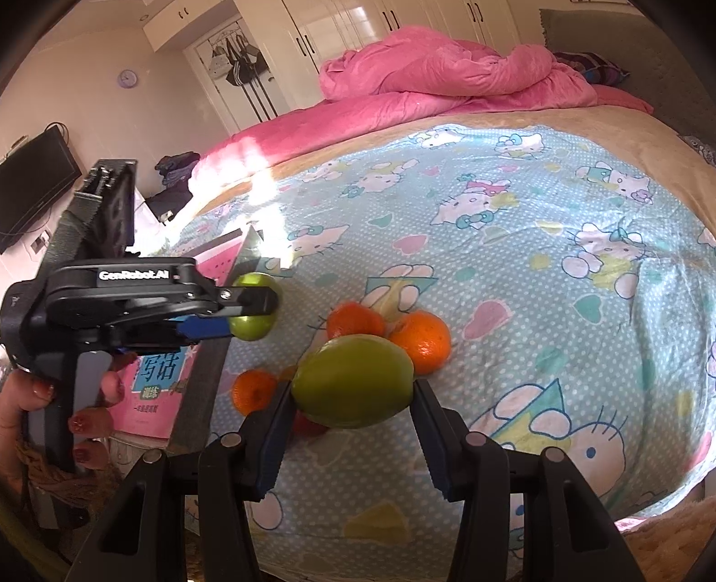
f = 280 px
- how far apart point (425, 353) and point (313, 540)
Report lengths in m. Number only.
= 0.135
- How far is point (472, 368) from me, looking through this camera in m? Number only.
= 0.155
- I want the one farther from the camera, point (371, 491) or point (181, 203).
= point (181, 203)
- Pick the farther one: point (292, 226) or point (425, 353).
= point (292, 226)
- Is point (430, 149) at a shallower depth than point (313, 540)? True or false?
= False
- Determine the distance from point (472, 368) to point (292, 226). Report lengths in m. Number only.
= 0.306
